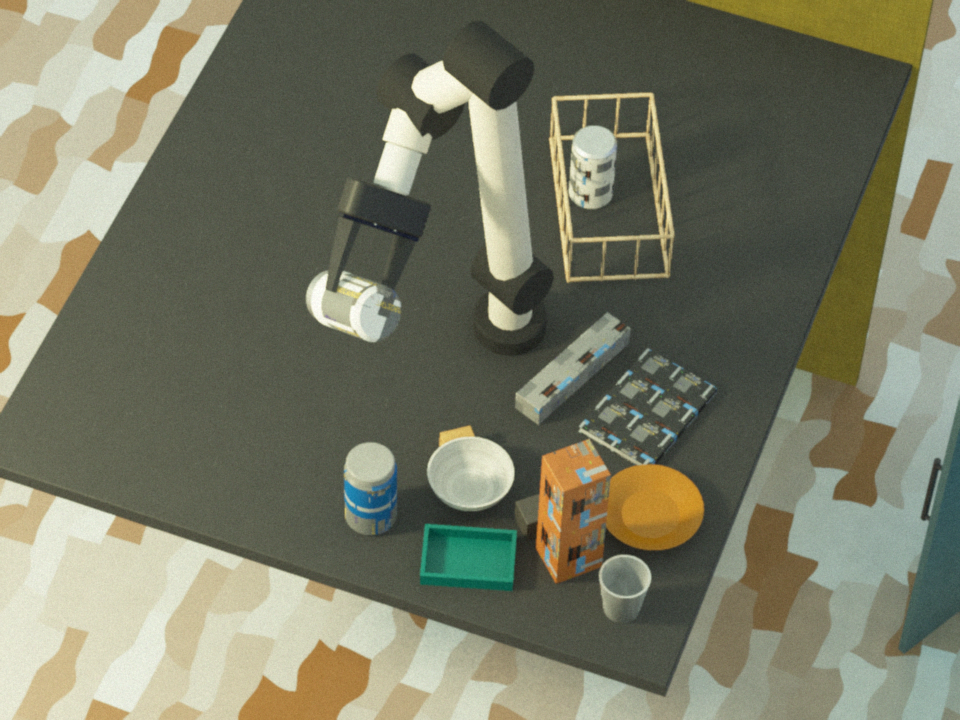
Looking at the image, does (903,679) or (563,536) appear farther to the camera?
(903,679)

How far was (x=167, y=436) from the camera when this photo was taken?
445.9cm

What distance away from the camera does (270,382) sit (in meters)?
4.522

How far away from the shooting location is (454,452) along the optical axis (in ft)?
14.516

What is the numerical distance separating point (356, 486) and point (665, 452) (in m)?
0.471

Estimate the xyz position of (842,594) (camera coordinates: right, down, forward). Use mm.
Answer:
(614, 397, 5323)

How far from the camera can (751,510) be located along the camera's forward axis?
5.424 m

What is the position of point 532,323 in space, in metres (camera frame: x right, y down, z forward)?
(0.076, -0.053, 4.555)

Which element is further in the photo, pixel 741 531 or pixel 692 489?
pixel 741 531

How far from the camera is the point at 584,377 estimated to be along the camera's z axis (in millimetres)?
4522

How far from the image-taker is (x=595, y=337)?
4541 millimetres

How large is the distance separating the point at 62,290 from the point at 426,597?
1603mm

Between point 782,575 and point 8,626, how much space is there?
130.8 centimetres

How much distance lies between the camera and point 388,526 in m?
4.358

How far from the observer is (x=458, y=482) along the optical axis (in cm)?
441.8

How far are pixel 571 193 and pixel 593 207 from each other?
1.55 inches
